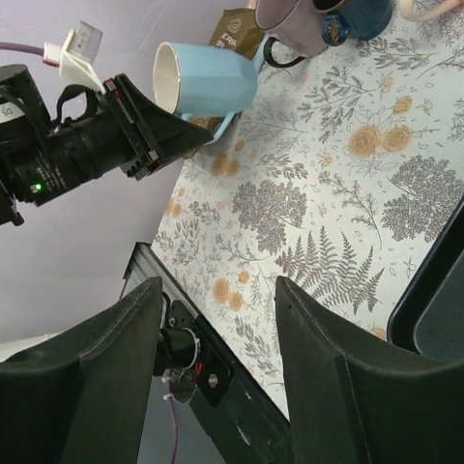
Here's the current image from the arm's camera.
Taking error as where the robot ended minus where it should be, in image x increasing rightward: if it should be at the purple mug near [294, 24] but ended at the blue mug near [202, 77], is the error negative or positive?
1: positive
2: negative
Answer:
2
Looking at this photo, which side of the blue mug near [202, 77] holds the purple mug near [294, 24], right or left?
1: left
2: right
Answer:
2
